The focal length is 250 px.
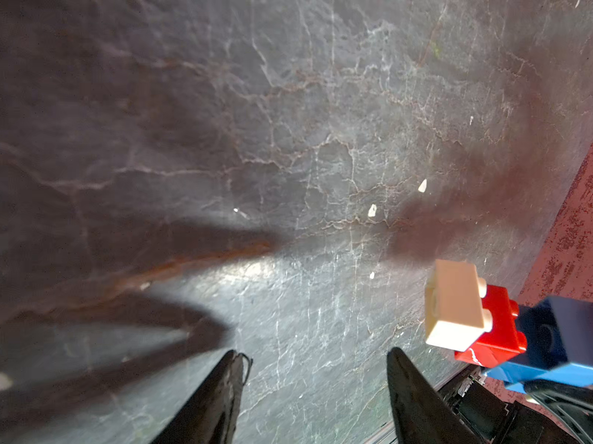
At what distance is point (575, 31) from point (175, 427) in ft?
1.352

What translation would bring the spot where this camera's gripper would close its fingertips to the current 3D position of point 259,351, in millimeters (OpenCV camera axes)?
(-24, 7, 25)

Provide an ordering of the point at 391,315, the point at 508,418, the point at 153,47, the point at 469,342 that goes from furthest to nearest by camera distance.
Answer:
the point at 508,418 > the point at 391,315 > the point at 469,342 > the point at 153,47

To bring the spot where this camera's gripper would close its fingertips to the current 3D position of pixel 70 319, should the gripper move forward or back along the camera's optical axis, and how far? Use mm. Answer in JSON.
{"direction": "back", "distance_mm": 21}

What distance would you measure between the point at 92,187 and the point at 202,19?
1.95 inches

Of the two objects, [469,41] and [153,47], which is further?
[469,41]

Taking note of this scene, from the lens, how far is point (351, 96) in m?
0.102

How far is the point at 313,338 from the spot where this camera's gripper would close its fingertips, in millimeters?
48

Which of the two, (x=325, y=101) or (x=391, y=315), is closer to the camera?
(x=325, y=101)

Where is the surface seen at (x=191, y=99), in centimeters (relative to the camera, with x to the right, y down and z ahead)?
(-2.9, -3.2, 7.2)

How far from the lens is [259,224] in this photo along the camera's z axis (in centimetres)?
9.7

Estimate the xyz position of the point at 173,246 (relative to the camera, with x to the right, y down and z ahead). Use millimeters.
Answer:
(-39, 7, 83)

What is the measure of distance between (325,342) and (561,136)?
43.4cm

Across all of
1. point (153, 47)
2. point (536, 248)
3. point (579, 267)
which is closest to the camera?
point (153, 47)

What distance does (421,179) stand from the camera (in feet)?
0.503

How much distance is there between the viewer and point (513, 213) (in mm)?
304

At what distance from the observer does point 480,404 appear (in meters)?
0.378

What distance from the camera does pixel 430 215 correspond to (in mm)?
175

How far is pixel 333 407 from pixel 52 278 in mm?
186

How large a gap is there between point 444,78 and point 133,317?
176 millimetres

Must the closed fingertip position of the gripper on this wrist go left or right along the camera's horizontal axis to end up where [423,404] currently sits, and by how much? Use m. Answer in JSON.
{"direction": "right", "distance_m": 0.027}

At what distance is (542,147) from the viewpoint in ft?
0.932

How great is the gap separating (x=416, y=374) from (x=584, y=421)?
15.0 cm

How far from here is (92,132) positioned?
0.064m

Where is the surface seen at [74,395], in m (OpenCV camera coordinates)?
(-0.067, 0.049, 0.081)

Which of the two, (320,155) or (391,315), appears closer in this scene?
(320,155)

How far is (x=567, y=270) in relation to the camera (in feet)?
1.786
